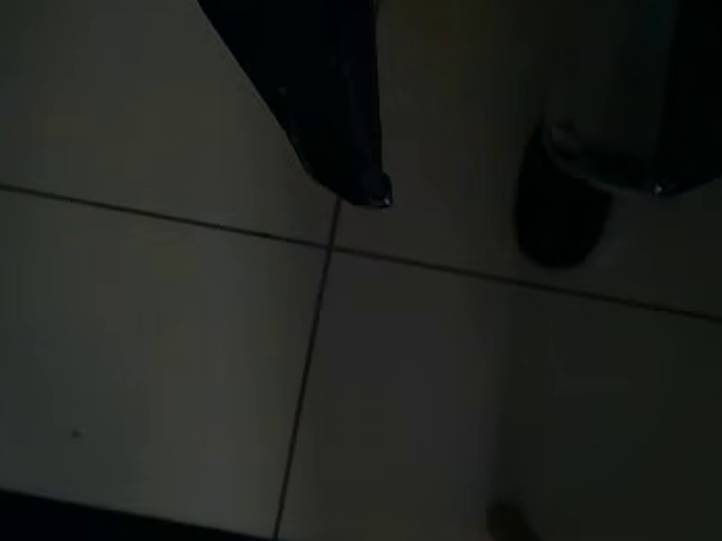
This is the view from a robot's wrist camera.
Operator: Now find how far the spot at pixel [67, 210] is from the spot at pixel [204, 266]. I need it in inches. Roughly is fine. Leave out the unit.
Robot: 5
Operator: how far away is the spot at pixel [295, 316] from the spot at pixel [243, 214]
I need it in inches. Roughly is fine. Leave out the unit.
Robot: 4
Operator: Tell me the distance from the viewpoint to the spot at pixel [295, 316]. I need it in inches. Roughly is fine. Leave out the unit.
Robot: 27
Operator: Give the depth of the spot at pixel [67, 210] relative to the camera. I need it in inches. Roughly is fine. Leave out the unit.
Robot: 29
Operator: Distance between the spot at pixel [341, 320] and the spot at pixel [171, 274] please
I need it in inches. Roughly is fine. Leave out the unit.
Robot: 6
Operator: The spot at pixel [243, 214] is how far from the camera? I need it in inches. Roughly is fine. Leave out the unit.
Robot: 28
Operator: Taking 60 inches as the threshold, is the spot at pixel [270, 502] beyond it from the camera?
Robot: No.
